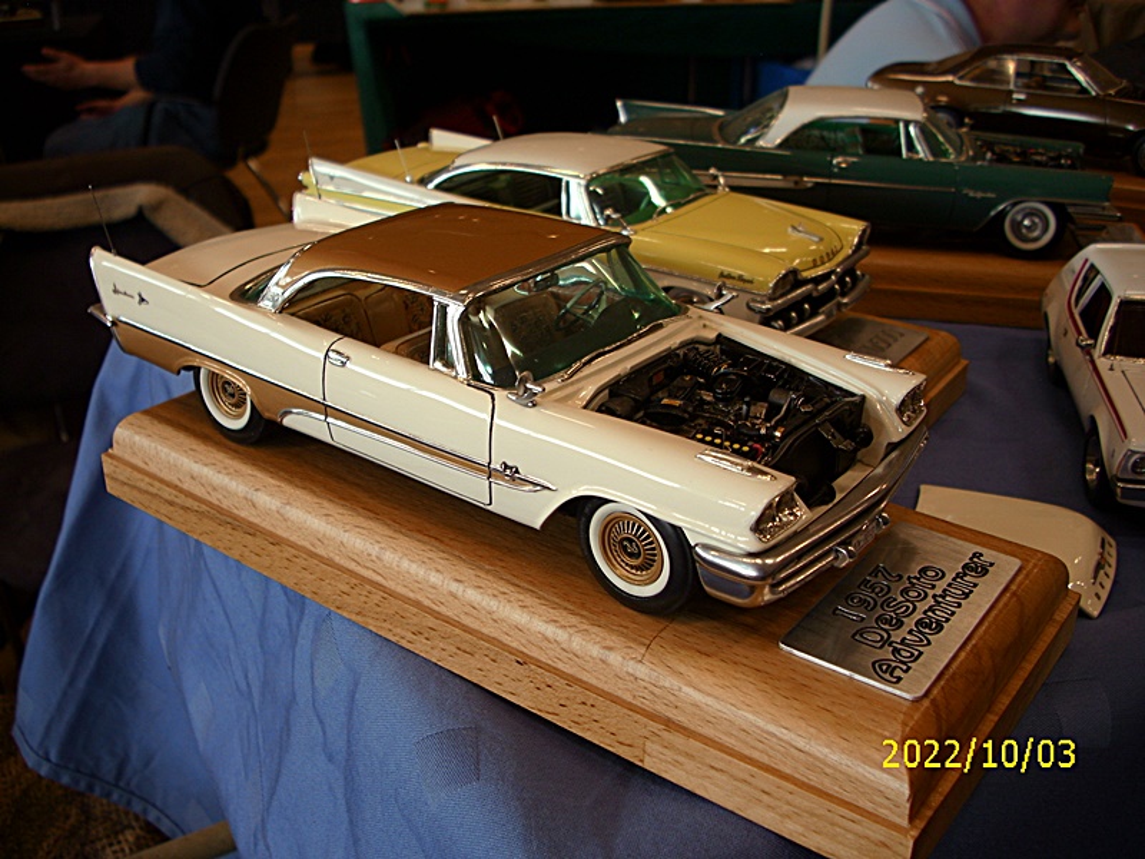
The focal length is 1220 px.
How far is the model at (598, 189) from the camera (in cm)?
42.1
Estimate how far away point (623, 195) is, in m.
0.394
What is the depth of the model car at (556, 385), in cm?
30.9
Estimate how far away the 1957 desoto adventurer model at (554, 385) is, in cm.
30.9
